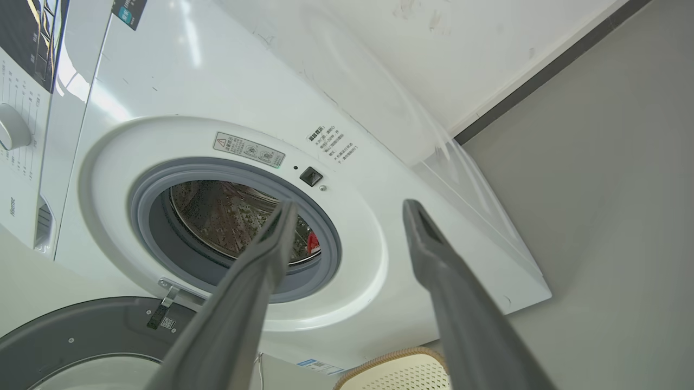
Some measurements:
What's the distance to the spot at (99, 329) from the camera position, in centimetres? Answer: 43.1 centimetres
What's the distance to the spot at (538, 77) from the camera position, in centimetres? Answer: 76.5 centimetres
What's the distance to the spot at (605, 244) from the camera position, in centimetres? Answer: 45.0 centimetres
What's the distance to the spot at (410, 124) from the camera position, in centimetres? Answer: 47.5 centimetres
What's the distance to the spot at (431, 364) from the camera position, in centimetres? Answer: 46.4 centimetres
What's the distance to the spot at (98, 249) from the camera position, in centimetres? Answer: 44.5 centimetres
